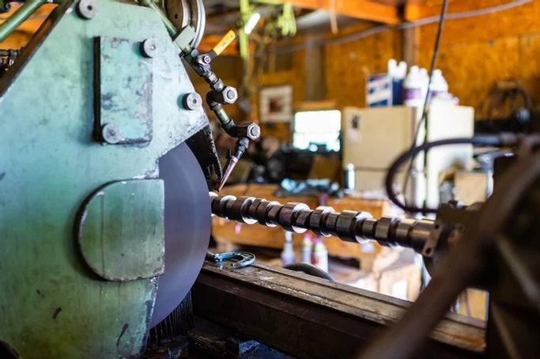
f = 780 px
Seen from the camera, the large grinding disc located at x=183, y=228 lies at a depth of 147.3 cm.
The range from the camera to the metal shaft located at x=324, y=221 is 147.1 cm.
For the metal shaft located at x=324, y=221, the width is 5.4 cm.
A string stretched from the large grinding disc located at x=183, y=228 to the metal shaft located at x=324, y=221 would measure 26.8 cm.
